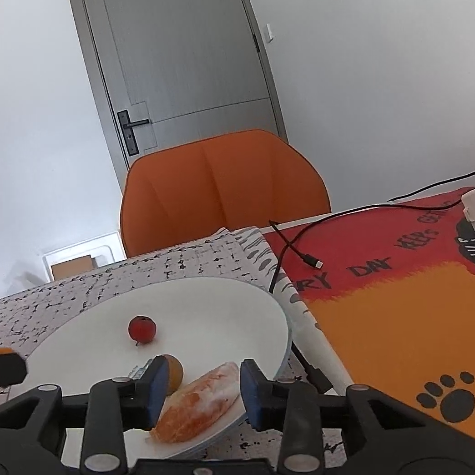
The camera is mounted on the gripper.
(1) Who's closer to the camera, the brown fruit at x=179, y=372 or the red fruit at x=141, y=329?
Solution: brown fruit
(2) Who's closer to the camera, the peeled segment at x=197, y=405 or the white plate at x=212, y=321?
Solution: peeled segment
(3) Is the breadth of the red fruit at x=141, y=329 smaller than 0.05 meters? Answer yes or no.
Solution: Yes.
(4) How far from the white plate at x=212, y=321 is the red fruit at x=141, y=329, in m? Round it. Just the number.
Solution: 0.06
